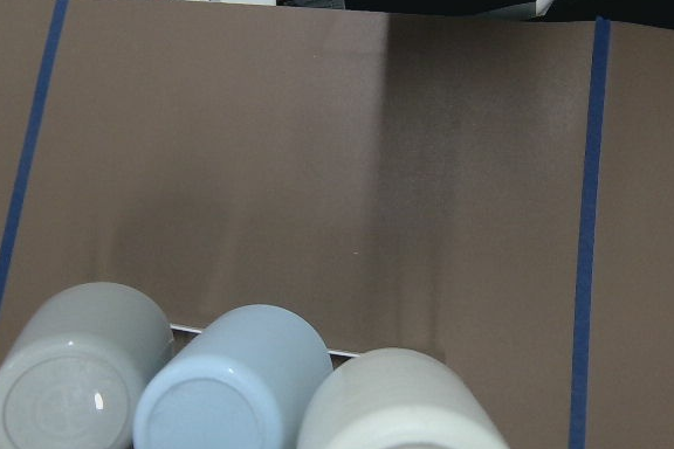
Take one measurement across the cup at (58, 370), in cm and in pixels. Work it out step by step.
Actual span ≈ 5.3 cm
Opposite edges: (11, 348), (134, 406)
Span in pixels = √((134 − 11)² + (406 − 348)²) = 136 px
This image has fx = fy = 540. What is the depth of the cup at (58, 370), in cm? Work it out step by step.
Depth = focal length × actual span ÷ span in pixels = 540 × 5.3 ÷ 136 = 21.0 cm
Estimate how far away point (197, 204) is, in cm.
38.0
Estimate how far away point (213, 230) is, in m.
0.38
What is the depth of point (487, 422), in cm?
15.8
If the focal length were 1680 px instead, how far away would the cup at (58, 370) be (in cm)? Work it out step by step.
Depth = focal length × actual span ÷ span in pixels = 1680 × 5.3 ÷ 136 = 65.5 cm
